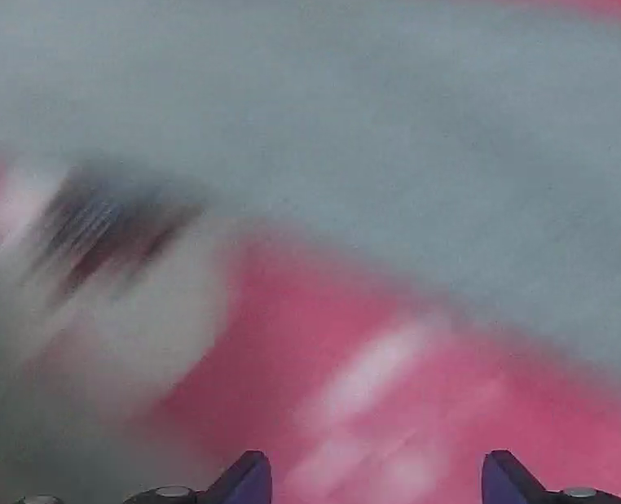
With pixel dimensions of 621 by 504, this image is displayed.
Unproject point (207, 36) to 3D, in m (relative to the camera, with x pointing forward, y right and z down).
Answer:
(0.460, -0.085, -0.173)

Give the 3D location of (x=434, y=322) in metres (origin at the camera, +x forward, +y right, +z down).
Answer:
(0.289, 0.060, 0.034)

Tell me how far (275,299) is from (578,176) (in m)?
0.174

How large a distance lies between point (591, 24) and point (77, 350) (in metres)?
0.392

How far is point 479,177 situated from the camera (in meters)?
0.315

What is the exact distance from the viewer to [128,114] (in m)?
0.438

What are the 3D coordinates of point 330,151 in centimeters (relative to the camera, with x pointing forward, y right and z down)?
(35.9, 1.1, -6.0)

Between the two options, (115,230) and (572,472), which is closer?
(572,472)

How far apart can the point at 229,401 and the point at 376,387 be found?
77 mm

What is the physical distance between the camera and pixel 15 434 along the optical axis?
335 mm

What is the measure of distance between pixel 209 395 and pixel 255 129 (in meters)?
0.174

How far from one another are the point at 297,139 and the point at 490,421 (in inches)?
8.13

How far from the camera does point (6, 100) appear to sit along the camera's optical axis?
0.513m

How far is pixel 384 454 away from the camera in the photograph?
0.267 meters

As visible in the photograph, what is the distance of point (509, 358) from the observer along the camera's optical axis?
268 mm

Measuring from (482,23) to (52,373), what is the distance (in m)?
0.357

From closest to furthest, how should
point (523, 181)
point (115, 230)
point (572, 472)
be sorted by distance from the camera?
point (572, 472), point (523, 181), point (115, 230)

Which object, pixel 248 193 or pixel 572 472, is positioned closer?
pixel 572 472

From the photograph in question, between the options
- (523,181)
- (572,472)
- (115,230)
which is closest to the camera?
(572,472)

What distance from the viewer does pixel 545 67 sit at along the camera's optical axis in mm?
342

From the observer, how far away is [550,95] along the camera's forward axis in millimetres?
328

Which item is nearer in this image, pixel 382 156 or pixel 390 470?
pixel 390 470

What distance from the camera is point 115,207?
396 mm
